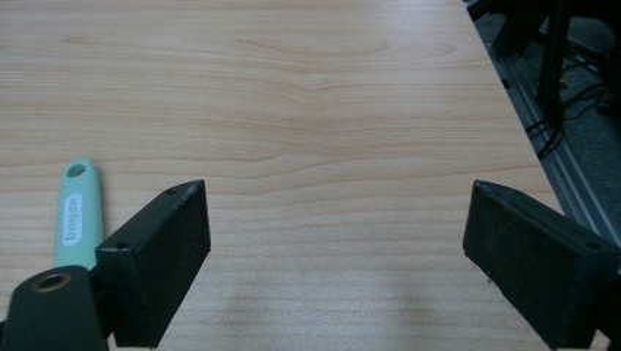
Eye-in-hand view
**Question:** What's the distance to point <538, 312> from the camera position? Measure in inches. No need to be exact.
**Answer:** Depth: 3 inches.

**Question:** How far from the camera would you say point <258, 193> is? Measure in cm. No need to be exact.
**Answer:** 14 centimetres from the camera.

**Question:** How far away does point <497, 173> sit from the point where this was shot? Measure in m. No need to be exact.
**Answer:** Maybe 0.15 metres.

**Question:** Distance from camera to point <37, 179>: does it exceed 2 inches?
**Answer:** Yes

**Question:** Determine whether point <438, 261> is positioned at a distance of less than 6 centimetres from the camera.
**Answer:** No

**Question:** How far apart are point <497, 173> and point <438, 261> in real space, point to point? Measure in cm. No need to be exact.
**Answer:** They're about 6 centimetres apart.

